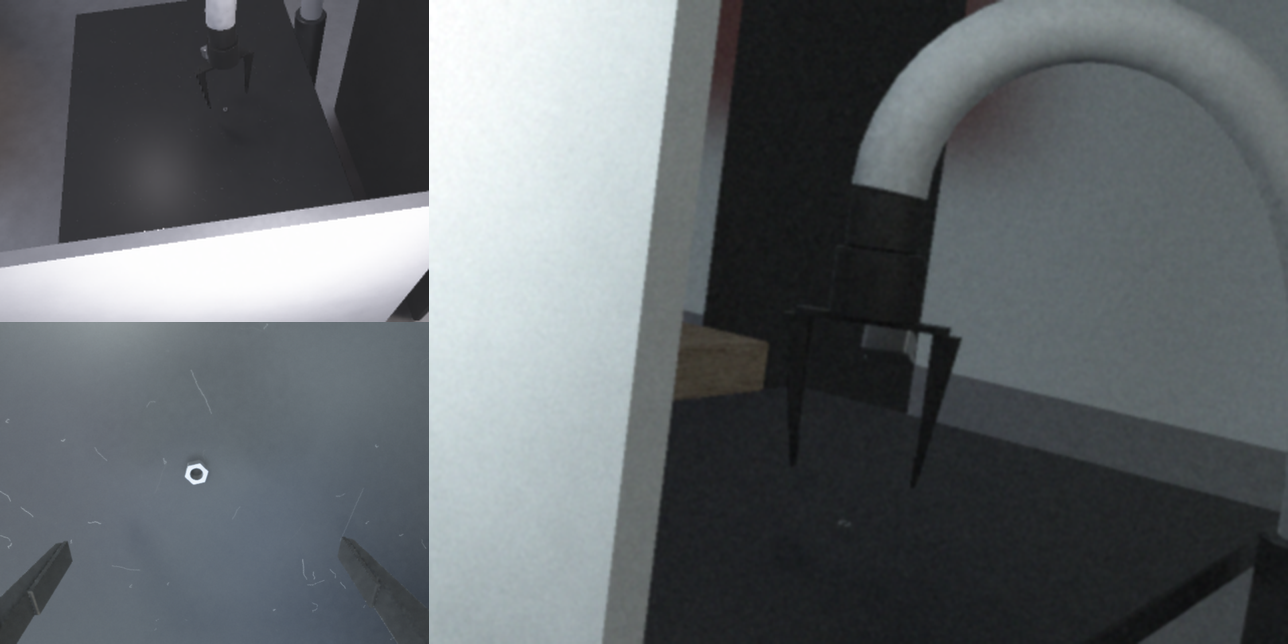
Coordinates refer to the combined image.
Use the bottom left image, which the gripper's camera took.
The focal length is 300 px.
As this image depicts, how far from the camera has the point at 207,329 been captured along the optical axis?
116 millimetres

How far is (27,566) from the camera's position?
164 millimetres

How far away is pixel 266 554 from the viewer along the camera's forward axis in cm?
16.8

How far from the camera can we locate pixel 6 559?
0.161m

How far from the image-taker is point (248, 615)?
0.190m

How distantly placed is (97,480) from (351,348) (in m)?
0.126

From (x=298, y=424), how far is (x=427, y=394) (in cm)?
5.8

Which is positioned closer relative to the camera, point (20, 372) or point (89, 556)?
point (20, 372)

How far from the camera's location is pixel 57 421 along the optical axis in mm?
129

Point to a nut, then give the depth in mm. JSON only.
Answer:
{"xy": [194, 478], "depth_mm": 141}

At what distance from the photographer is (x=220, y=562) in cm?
16.9

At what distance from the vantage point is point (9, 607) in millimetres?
75

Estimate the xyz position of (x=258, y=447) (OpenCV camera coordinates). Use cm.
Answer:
(2.1, -1.6, 13.9)

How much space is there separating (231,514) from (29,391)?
10.6cm

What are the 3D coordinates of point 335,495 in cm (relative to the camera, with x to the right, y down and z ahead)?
(6.2, 0.6, 15.3)

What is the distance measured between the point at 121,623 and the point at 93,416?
0.131m

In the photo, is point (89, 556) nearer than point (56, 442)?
No

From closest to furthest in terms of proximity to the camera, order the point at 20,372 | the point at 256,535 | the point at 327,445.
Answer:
1. the point at 20,372
2. the point at 327,445
3. the point at 256,535
